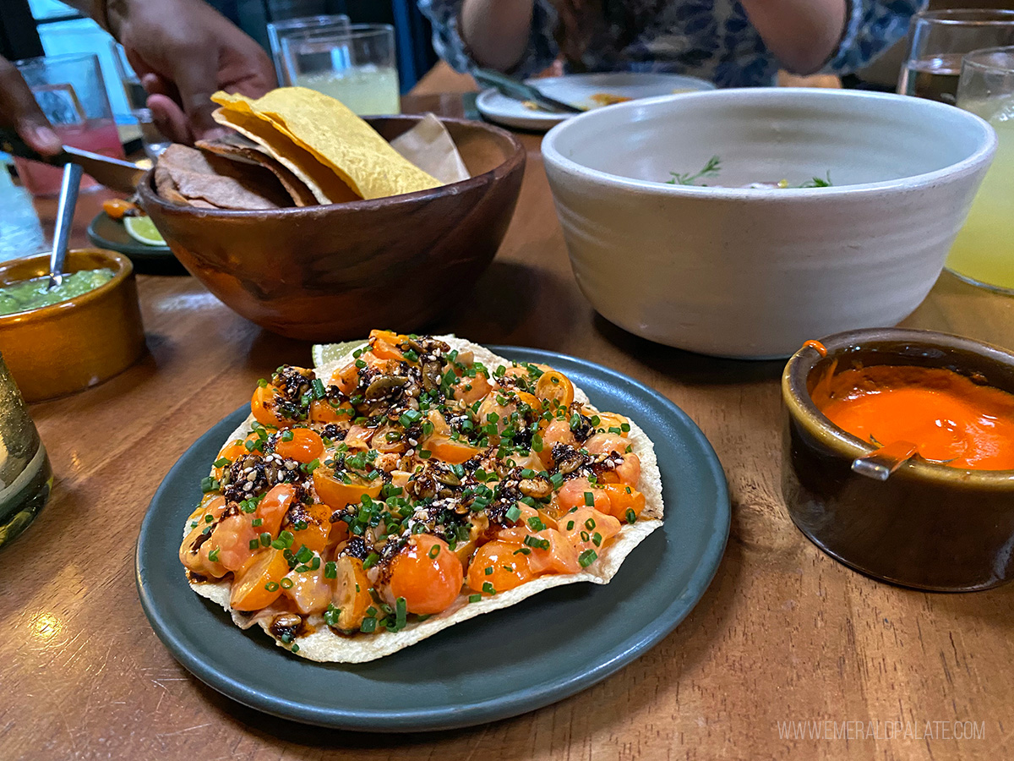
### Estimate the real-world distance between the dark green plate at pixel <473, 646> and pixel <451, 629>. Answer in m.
0.011

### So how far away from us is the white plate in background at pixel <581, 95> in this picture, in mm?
813

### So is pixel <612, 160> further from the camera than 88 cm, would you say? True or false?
false

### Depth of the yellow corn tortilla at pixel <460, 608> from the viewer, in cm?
28.9

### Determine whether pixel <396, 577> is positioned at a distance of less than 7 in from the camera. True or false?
false

